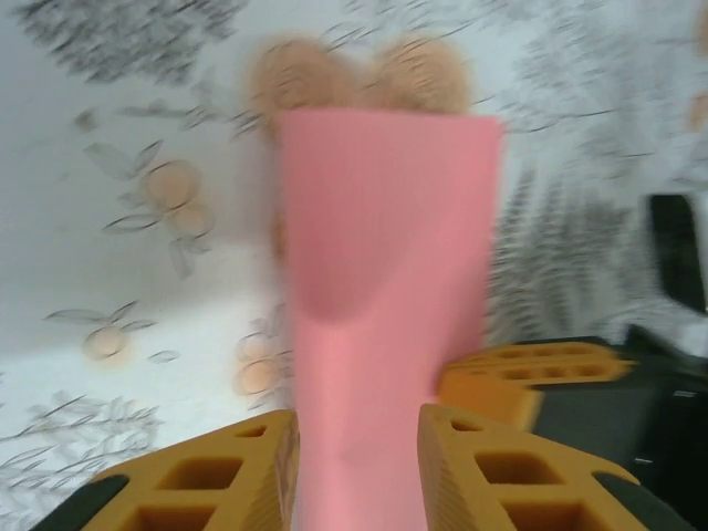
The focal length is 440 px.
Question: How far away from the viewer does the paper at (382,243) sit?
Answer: Around 14.2cm.

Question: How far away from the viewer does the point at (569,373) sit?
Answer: Around 14.8cm.

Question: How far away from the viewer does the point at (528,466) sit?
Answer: Around 7.1cm.

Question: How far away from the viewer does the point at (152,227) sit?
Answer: Around 10.8cm.

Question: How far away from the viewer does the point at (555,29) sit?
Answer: Around 15.7cm.

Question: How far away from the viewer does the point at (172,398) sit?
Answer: Around 12.1cm.

